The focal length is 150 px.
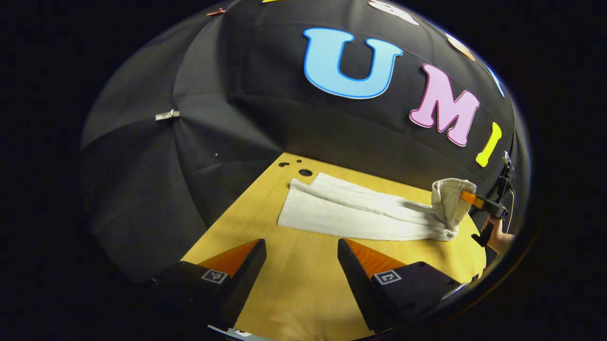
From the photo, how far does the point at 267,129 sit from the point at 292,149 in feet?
0.51

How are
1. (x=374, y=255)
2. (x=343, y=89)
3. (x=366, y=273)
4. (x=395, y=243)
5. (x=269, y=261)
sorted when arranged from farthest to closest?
(x=343, y=89), (x=395, y=243), (x=269, y=261), (x=374, y=255), (x=366, y=273)

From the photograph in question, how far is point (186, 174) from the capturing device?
502 millimetres

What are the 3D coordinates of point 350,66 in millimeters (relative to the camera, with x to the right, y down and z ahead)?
(151, -387, 349)

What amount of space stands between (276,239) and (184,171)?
50.6cm

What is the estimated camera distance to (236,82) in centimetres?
45.7

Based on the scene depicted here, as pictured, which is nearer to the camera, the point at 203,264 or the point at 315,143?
the point at 203,264

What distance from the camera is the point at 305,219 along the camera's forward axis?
0.37 metres

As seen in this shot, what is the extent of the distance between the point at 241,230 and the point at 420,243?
0.52 m

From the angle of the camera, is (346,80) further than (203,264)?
Yes

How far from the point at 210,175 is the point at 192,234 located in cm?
36.6

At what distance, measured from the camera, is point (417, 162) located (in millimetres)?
528

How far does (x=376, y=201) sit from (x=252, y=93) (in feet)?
2.16

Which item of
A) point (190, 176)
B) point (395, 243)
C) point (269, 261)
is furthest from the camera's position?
point (190, 176)

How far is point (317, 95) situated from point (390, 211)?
515mm

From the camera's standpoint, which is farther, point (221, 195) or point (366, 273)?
point (221, 195)

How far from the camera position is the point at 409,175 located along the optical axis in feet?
1.94

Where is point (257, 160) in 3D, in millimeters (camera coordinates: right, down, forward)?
(-214, -69, 690)

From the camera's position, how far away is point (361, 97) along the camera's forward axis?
41.7 cm

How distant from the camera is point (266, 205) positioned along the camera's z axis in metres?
0.40

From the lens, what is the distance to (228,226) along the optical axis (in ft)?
0.98

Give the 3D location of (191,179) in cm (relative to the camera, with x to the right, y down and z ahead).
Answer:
(-48.2, 3.0, 52.9)

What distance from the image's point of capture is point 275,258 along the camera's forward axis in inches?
9.98
